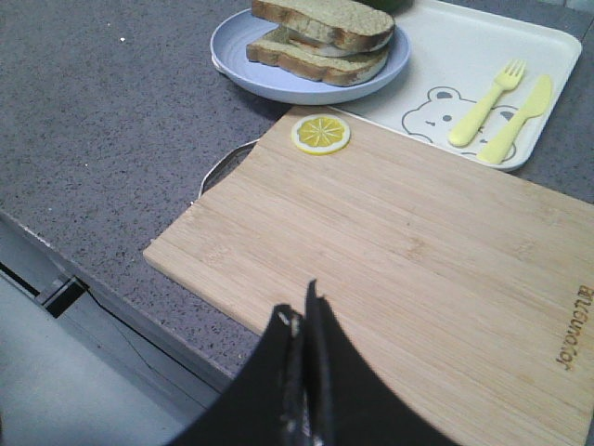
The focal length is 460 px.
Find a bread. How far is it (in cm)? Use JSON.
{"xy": [273, 50], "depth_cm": 51.6}
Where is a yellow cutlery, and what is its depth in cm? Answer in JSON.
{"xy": [536, 102], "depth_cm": 48.7}
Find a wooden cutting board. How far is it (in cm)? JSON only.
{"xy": [452, 265], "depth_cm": 35.3}
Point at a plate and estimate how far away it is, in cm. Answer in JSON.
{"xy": [232, 64], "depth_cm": 52.9}
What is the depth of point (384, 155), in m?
0.434
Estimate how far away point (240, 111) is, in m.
0.513
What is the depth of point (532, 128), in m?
0.464
